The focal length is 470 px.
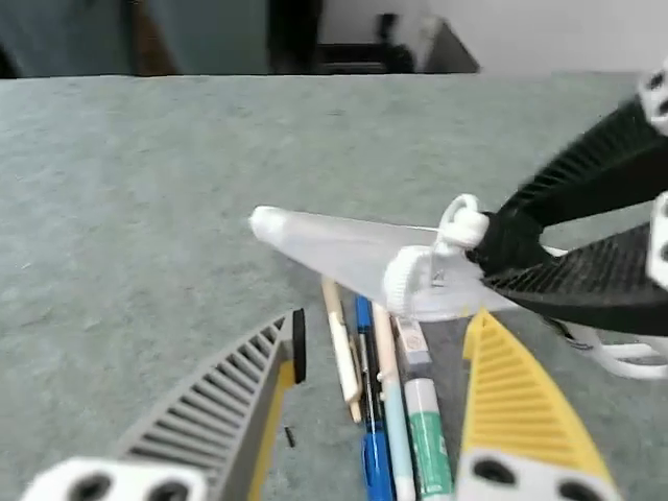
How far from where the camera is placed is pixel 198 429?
0.285ft

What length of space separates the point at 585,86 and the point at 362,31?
1.469m

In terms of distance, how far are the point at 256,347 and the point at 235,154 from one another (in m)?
0.353

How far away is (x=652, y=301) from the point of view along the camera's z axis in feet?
0.385

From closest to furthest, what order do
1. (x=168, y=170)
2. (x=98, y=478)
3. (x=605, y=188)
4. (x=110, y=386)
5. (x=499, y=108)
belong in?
(x=98, y=478)
(x=605, y=188)
(x=110, y=386)
(x=168, y=170)
(x=499, y=108)

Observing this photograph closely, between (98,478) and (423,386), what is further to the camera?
(423,386)

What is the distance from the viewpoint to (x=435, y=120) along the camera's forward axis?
516 mm

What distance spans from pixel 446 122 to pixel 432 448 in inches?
13.65

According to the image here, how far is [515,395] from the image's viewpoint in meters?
0.097

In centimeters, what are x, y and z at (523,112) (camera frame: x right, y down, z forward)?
(22.9, -15.1, 54.5)

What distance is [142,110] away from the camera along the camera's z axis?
46.9 centimetres

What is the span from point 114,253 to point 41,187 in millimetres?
97

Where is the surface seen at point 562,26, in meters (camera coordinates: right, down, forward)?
(0.554, -0.504, 1.102)

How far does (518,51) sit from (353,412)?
48.46 inches

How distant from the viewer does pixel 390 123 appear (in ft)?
1.653

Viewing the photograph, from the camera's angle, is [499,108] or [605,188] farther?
[499,108]

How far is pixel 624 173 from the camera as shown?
145 mm

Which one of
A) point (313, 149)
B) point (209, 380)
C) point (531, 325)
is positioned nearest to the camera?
point (209, 380)

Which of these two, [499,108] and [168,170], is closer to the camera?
[168,170]

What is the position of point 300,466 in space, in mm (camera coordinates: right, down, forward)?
(-14, 134, 289)

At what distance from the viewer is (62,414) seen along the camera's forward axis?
0.290 meters

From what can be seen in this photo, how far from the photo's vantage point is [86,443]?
0.924 ft

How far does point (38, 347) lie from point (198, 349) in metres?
0.103
